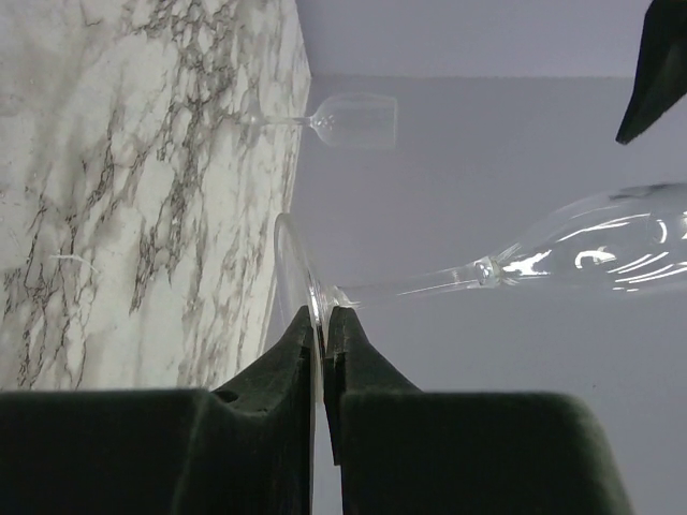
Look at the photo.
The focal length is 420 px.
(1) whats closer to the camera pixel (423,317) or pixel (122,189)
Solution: pixel (122,189)
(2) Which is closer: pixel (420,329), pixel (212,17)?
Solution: pixel (212,17)
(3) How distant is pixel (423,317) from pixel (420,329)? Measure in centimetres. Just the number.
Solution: 2.1
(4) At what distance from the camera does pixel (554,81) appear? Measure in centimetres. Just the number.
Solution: 80.4
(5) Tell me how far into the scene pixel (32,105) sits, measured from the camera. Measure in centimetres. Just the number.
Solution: 21.9
